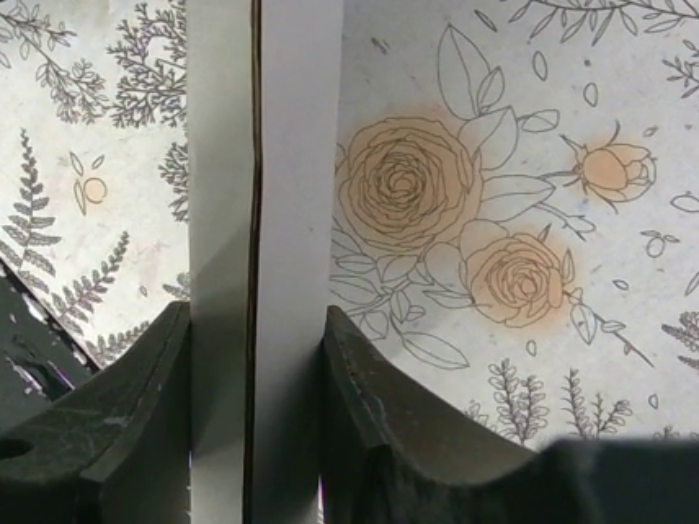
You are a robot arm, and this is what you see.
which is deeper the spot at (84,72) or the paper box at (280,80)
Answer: spot at (84,72)
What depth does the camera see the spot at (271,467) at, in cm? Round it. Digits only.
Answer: 12
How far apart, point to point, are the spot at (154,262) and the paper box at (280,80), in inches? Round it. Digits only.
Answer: 4
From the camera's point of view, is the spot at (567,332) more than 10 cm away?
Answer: yes
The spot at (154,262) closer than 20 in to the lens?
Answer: yes
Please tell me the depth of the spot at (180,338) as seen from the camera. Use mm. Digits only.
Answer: 116
